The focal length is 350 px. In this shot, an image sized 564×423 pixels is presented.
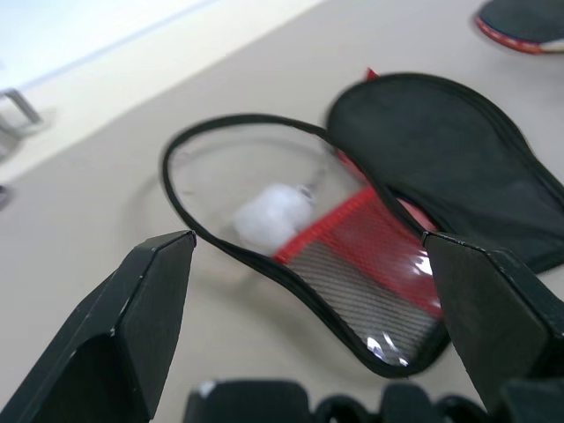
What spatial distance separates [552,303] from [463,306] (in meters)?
0.021

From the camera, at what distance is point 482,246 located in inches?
3.16

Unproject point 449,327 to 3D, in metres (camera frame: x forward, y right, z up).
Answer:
(0.089, 0.043, -0.030)

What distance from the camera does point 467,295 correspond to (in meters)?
0.082

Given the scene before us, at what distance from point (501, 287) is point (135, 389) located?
2.94 inches

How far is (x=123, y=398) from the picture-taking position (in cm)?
6.4

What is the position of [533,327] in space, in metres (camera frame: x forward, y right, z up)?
(0.062, 0.046, -0.021)

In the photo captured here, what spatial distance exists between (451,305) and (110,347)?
79 mm

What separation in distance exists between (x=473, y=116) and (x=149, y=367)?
37.7 cm

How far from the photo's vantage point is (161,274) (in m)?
0.076

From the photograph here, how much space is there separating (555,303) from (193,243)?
0.088 meters

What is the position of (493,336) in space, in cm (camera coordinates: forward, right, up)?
(7.2, 4.4, -2.6)

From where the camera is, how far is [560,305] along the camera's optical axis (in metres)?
0.064

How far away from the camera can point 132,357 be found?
6.2 cm

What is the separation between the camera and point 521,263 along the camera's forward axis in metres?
0.074

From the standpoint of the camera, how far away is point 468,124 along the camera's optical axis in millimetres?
341

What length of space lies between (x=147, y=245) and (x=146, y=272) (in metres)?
0.013

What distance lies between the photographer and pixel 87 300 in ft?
0.212
